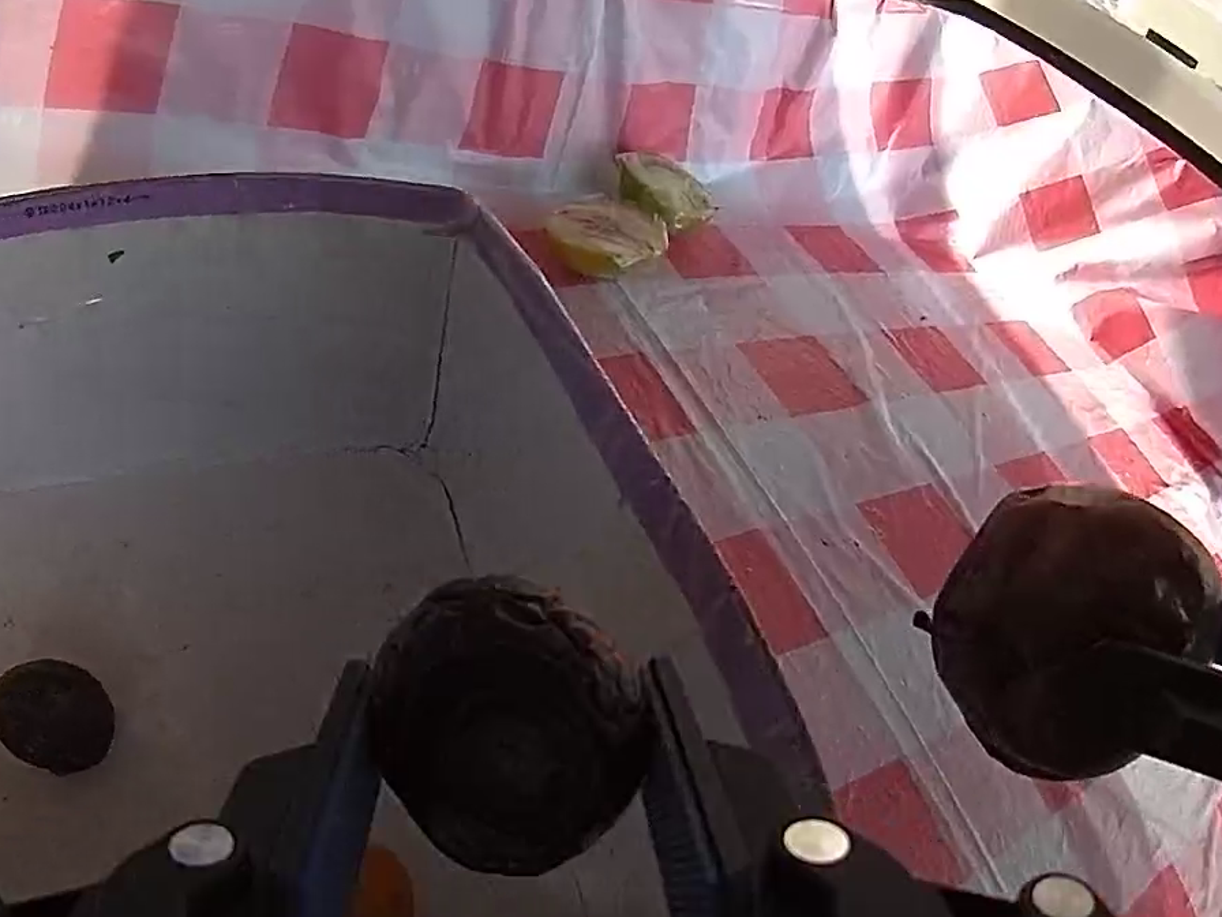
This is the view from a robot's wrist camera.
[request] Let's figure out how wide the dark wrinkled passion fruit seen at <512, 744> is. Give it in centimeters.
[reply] 3.9 cm
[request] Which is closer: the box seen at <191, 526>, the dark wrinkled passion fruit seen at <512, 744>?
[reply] The dark wrinkled passion fruit
